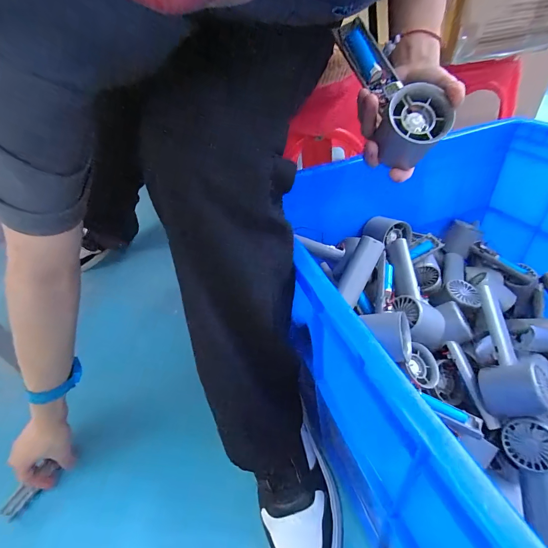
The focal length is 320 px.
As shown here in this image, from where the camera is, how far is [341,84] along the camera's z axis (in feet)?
1.75

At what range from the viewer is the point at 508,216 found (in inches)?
23.28

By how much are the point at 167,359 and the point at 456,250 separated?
2.166 ft

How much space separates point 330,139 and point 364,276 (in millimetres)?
295

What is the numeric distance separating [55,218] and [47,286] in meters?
0.09

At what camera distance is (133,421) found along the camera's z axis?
0.68m

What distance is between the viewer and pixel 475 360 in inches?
16.43

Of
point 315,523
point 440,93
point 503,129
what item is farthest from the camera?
point 503,129

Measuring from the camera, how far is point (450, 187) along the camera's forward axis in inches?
22.46

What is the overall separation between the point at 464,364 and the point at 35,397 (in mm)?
548

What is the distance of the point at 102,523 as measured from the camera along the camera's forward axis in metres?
0.57

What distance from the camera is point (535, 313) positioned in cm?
52.9

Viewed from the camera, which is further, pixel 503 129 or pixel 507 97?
pixel 507 97

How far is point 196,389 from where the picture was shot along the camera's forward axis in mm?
737

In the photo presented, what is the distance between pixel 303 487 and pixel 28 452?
1.186 feet

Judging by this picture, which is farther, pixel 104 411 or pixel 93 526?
pixel 104 411

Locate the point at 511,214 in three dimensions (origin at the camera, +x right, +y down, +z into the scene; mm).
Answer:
(442, -111, 587)

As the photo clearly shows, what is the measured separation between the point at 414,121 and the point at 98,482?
0.77 metres

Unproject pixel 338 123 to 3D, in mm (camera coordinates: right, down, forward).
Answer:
(114, -268, 563)

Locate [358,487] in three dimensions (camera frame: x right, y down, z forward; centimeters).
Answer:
(11.3, 28.4, 42.1)

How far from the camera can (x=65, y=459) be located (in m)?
0.47

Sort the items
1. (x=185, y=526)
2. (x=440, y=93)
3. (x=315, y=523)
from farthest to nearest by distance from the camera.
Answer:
1. (x=185, y=526)
2. (x=315, y=523)
3. (x=440, y=93)

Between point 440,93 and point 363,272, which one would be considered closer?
point 440,93
